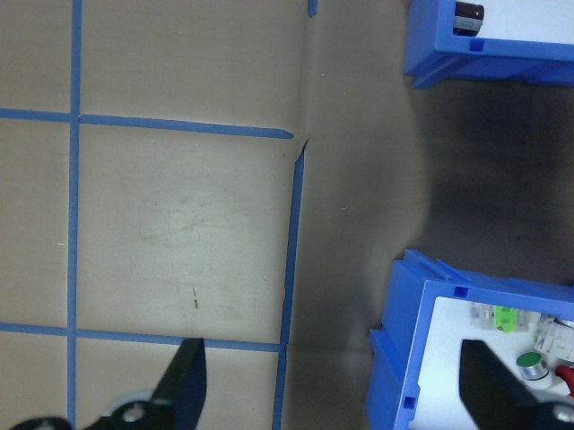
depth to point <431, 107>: 17.3in
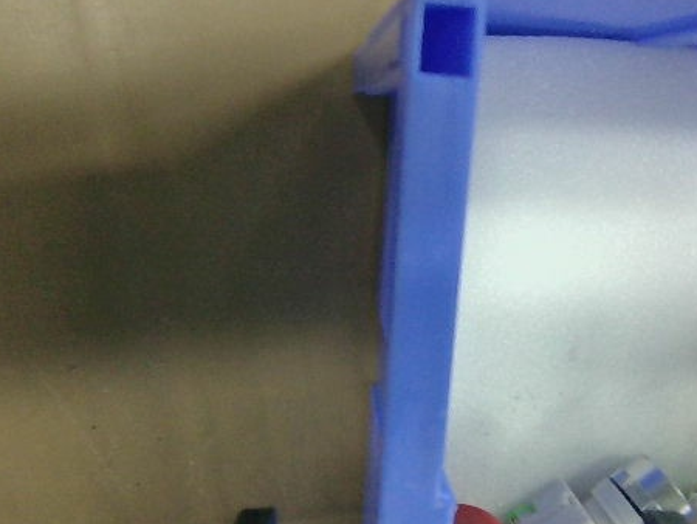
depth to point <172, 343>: 10.6in
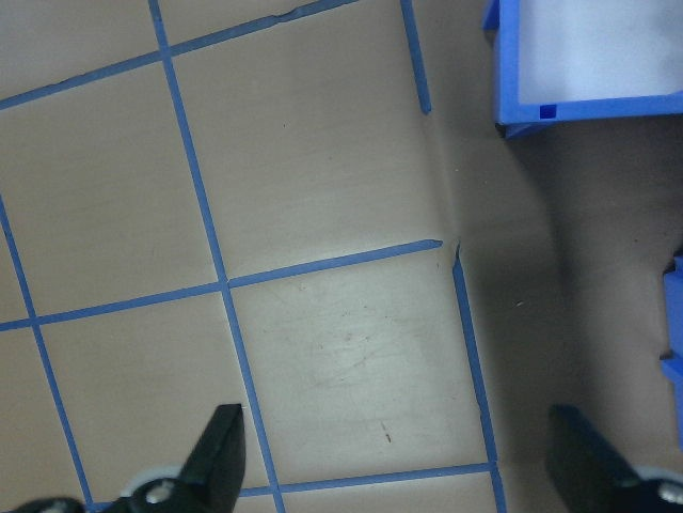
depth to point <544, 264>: 18.6in
